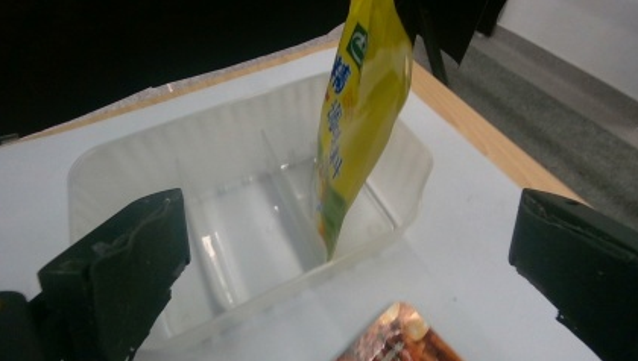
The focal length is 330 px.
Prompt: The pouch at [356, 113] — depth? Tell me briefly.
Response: It's 174 millimeters away.

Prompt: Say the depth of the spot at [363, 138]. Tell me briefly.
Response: I'd say 159 millimeters.

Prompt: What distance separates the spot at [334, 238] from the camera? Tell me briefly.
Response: It's about 218 millimeters away.

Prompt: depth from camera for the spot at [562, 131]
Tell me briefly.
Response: About 1244 millimeters.

